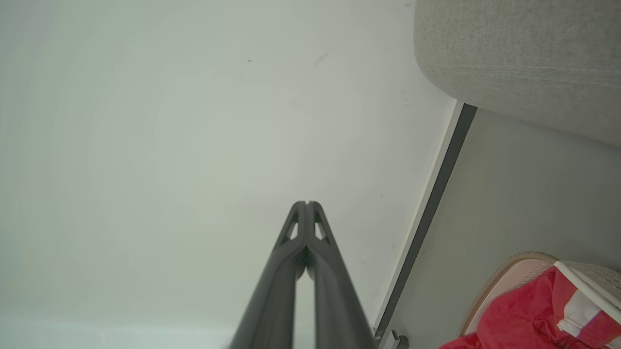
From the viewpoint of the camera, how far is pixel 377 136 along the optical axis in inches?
25.66

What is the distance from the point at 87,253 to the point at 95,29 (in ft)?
2.224

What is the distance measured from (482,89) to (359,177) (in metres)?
0.467

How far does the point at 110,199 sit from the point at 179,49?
47.3 cm

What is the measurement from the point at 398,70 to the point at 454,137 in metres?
0.255

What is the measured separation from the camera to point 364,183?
0.720m

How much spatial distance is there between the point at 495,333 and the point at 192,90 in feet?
2.573

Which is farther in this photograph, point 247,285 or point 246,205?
point 247,285

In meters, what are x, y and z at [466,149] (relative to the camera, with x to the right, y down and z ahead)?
(0.440, -0.124, 0.662)

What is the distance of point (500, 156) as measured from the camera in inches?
21.79

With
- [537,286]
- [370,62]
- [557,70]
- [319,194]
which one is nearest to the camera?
[557,70]

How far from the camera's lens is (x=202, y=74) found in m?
0.545

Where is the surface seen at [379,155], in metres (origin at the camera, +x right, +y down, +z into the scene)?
(0.196, -0.107, 0.678)

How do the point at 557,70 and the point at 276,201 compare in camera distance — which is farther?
the point at 276,201

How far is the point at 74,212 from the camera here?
68.1 centimetres

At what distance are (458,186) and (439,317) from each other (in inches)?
16.42

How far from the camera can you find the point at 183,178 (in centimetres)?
66.4

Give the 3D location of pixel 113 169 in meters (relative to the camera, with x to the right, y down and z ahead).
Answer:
(-0.537, -0.062, 0.632)

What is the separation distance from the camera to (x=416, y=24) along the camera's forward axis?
1.052 feet

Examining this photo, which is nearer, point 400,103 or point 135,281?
point 400,103

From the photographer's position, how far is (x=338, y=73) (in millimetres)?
567

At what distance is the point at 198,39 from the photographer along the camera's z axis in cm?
51.0

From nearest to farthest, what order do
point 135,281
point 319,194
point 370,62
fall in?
point 370,62, point 319,194, point 135,281
